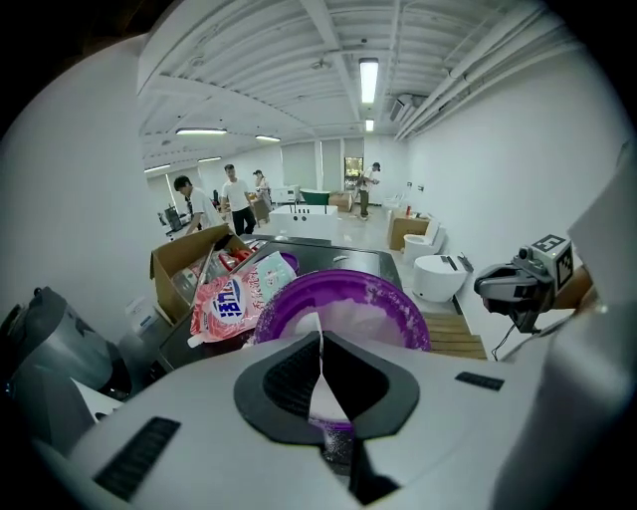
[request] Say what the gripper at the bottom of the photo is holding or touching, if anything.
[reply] A thin, pale tool with a flat, wide end
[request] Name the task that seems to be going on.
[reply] Possibly scooping or stirring something in a container
[request] Need depth of the spot near (398, 304) from the camera. In metres, please.
[reply] 0.15
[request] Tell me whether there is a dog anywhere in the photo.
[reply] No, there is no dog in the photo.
